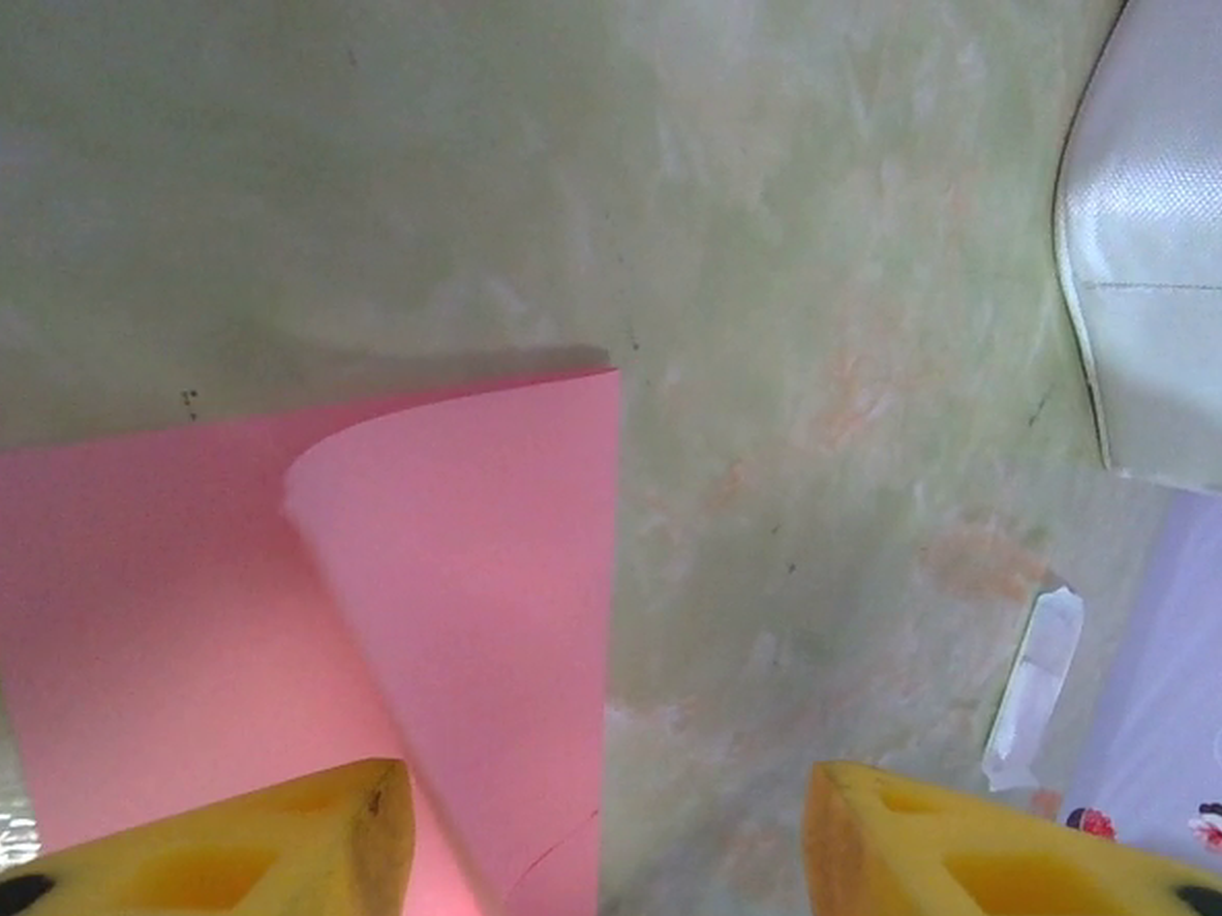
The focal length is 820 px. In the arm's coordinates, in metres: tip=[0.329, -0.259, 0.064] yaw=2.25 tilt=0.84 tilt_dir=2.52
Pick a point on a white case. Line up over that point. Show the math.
White case: pixel (1177, 230)
Where the gripper would land: (379, 617)
Error right in the image ≈ 0.274 m
Error up in the image ≈ 0.059 m
Image right, in the arm's axes = (cos(yaw), sin(yaw)) = (cos(2.25), sin(2.25)) = (-0.628, 0.778)
Image up, in the arm's axes = (-sin(yaw), cos(yaw)) = (-0.778, -0.628)
Move = error right × image right + error up × image up = 0.274 × (-0.628, 0.778) + 0.059 × (-0.778, -0.628) = (-0.218, 0.176) m
Goal = tip + move = (0.329, -0.259) + (-0.218, 0.176) = (0.111, -0.083) m
Distance to move = √((-0.218)² + 0.176²) = 0.280 m
Lined up before the move (within 0.02 m)? 0.280 ≥ 0.02, so no
